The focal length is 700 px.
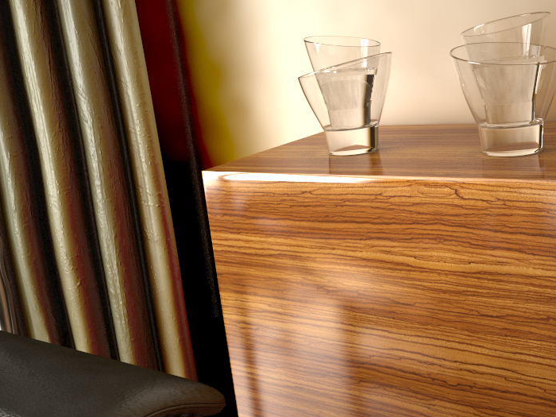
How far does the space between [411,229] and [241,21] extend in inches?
32.3

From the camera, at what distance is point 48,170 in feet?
4.96

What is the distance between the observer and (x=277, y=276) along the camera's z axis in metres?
1.10

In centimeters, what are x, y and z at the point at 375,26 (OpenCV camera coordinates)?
(19, -36, 137)

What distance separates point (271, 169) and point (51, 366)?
462 mm

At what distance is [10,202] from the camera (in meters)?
1.52

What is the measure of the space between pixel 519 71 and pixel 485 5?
393 mm

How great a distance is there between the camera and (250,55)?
5.18 ft

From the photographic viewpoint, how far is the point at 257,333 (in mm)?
1163

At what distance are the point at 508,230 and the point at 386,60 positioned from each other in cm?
36

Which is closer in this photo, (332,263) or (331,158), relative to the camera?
(332,263)

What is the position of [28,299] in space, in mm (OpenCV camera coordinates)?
(-536, 194, 1569)

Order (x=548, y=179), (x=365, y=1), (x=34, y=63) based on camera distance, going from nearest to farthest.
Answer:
(x=548, y=179) → (x=365, y=1) → (x=34, y=63)

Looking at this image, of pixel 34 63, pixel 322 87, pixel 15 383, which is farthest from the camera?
pixel 34 63

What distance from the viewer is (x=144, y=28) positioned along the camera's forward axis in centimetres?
169

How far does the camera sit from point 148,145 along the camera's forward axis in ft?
4.97

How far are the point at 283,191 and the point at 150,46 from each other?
811 mm

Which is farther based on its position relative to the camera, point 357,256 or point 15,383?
point 357,256

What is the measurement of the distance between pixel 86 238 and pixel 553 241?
1.05 m

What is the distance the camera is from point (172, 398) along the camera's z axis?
670 millimetres

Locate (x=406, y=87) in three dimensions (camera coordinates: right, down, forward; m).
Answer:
(0.25, -0.24, 1.36)

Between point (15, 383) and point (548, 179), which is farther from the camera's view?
point (548, 179)

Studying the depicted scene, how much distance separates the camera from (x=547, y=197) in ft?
2.64
